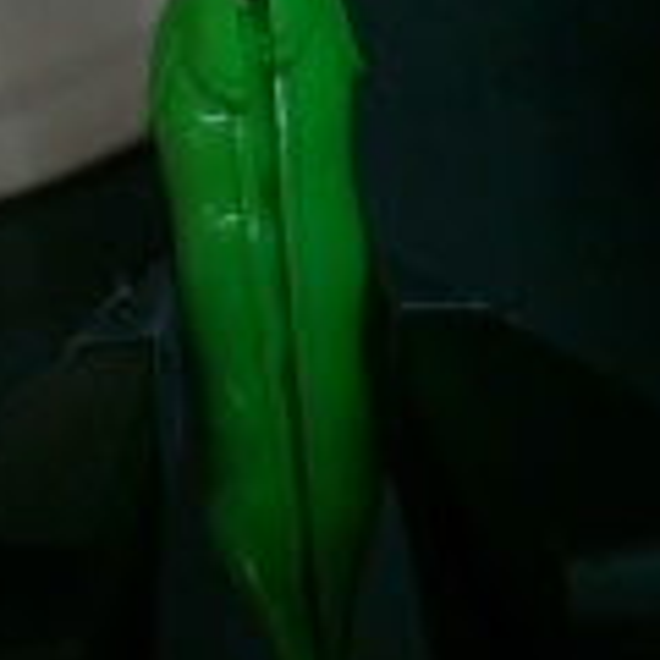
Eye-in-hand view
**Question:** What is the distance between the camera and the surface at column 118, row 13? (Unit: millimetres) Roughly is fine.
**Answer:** About 198mm.

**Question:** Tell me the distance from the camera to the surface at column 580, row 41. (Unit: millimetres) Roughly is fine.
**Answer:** About 228mm.

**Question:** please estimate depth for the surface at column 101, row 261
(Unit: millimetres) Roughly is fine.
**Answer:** About 215mm.

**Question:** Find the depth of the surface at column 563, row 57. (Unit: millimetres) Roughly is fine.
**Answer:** About 227mm.

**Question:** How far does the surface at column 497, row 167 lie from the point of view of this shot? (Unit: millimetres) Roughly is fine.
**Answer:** About 228mm.

